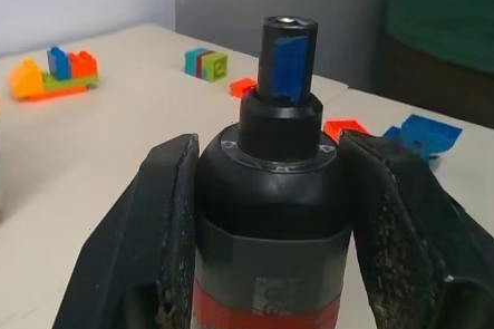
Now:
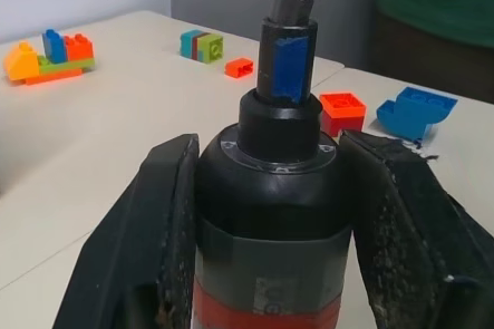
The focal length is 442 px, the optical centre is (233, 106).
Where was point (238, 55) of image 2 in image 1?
[242, 74]
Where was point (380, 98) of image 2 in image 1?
[385, 125]
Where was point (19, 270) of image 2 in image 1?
[22, 302]
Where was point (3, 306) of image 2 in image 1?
out of view
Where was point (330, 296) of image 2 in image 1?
on the gripper
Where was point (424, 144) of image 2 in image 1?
hidden
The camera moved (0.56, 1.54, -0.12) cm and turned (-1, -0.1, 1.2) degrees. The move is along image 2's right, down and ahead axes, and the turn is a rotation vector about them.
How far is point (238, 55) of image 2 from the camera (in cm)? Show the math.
In image 1: (242, 74)
Lens distortion: small
Corrected for the turn = (242, 74) rotated by (1, 0.1, -1.2) degrees = (242, 66)
Parallax in y = 66 - 55 = 11 px
Pixels from centre = 66 - 106 = -40 px
Depth = (focal length × move down - pixels from centre × move ahead) / parallax = (442 × 1.54 - (-40) × (-0.12)) / 11 = (680.68 - 4.8) / 11 = 675.88 / 11 = 61.4 cm
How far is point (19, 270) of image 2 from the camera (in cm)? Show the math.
In image 1: (22, 302)
Lens distortion: small
Corrected for the turn = (22, 302) rotated by (1, 0.1, -1.2) degrees = (29, 297)
Parallax in y = 297 - 270 = 27 px
Pixels from centre = 297 - 106 = 191 px
Depth = (focal length × move down - pixels from centre × move ahead) / parallax = (442 × 1.54 - 191 × (-0.12)) / 27 = (680.68 - (-22.92)) / 27 = 703.6 / 27 = 26.1 cm
